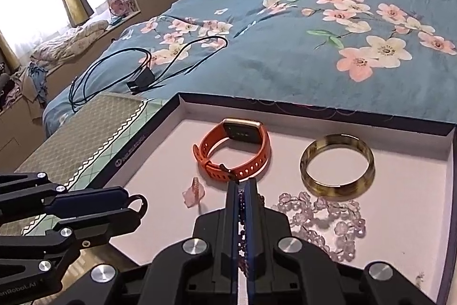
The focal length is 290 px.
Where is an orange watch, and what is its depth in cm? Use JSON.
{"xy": [242, 130], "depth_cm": 27.5}
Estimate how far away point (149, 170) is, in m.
0.296
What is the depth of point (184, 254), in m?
0.074
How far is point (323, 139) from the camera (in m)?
0.249
